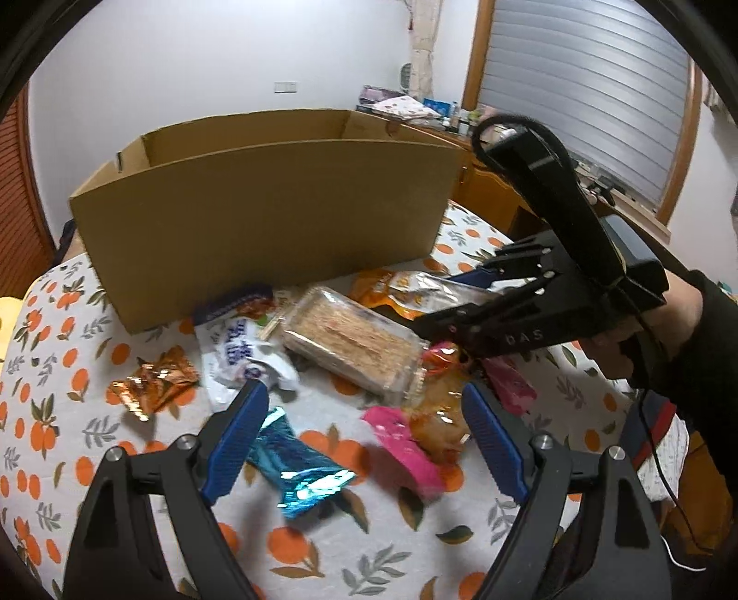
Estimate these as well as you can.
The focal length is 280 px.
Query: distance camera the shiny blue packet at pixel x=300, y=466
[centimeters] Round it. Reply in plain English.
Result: About 12 cm from the camera.
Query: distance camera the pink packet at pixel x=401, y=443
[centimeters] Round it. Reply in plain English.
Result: About 13 cm from the camera.
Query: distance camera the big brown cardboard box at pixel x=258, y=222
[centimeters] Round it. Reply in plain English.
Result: About 17 cm from the camera.
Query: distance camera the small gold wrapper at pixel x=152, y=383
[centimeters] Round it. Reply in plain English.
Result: About 14 cm from the camera.
